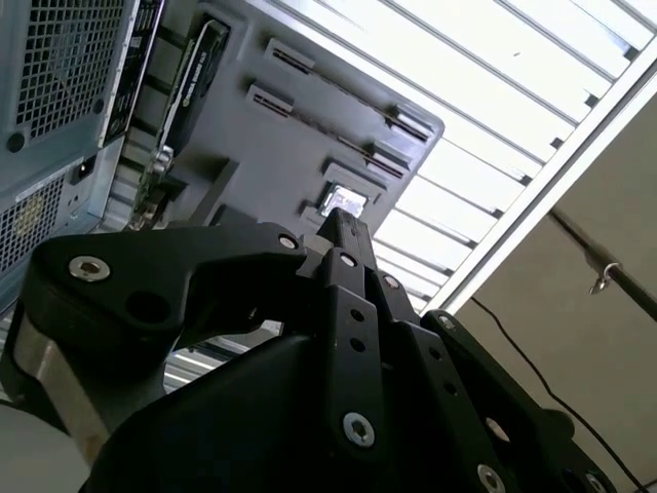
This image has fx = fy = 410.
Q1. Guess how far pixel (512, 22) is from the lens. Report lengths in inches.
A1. approximately 12.1 inches

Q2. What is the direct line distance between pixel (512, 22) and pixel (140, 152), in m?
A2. approximately 0.328 metres

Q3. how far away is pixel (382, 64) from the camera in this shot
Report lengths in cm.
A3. approximately 32.2 centimetres

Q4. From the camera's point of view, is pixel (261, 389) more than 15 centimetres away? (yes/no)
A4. no

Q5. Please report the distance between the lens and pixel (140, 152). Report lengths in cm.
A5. approximately 36.5 centimetres

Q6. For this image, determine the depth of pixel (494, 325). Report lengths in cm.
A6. approximately 153.3 centimetres

